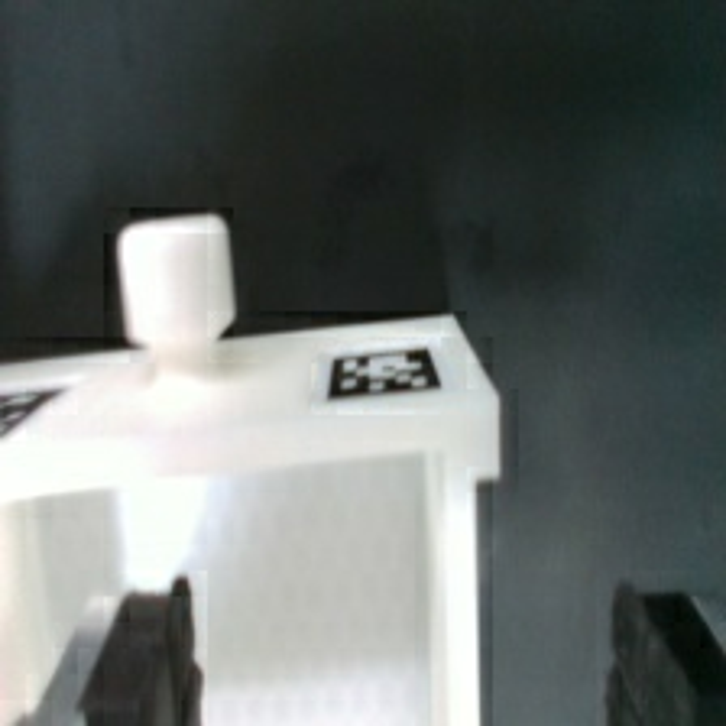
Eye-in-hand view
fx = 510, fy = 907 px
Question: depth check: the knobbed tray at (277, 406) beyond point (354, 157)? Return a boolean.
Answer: False

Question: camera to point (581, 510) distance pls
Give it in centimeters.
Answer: 13.0 centimeters.

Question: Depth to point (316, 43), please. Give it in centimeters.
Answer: 11.3 centimeters.

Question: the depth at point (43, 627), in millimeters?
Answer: 130 millimeters.

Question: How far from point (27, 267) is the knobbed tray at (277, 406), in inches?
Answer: 2.9 inches.

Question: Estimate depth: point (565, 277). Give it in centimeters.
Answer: 12.1 centimeters.

